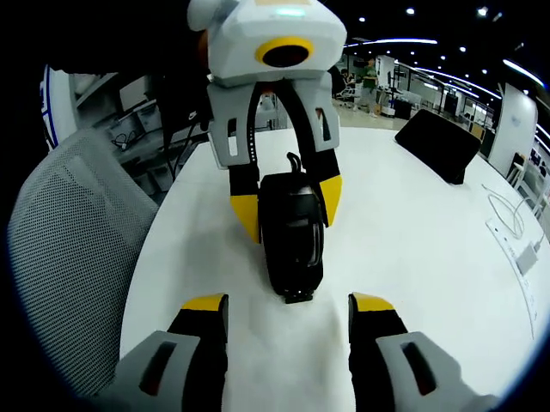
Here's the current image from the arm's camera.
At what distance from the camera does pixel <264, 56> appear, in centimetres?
approximately 6.5 centimetres
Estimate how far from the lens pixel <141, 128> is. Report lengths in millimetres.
approximately 974 millimetres
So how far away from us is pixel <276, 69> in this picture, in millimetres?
approximately 82 millimetres
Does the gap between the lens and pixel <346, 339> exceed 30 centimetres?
no
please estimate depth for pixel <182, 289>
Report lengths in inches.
approximately 6.1 inches
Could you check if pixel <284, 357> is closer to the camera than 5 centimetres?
no
